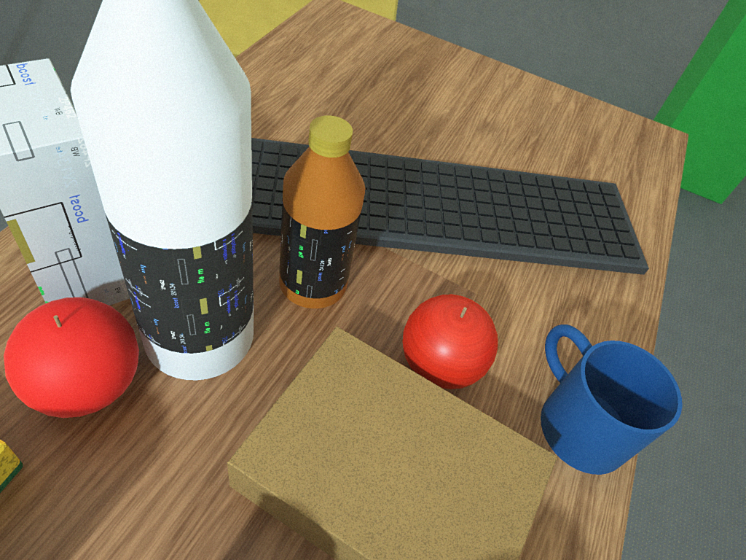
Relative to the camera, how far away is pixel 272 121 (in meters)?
0.667

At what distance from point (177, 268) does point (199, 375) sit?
13.0 cm

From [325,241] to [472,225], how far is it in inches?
7.83

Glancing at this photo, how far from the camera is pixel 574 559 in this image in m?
0.409

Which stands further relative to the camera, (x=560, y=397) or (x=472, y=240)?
(x=472, y=240)

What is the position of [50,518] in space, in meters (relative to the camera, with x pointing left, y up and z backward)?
(0.210, -0.155, -0.374)

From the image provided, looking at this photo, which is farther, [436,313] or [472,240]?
[472,240]

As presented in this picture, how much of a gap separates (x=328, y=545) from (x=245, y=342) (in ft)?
0.542

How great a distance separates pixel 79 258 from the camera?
42.6 centimetres

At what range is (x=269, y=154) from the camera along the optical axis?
0.604 meters

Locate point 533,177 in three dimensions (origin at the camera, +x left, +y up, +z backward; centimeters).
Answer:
(-18.1, 11.6, -64.8)

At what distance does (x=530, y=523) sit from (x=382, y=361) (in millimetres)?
148

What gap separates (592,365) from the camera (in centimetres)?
46.2

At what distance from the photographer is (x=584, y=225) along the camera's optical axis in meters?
0.610

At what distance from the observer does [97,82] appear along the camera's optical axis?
266 mm

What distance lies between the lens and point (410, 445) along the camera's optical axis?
0.395 m

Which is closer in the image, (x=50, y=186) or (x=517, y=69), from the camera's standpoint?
(x=50, y=186)
